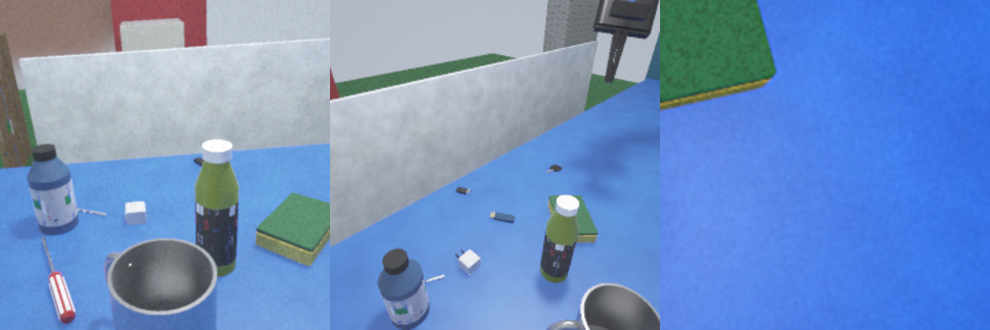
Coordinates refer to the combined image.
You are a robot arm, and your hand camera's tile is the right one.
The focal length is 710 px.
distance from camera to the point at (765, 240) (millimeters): 365
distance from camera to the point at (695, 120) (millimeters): 361
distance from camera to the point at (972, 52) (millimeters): 414
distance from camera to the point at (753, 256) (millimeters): 362
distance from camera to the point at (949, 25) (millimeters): 412
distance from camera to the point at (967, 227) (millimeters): 399
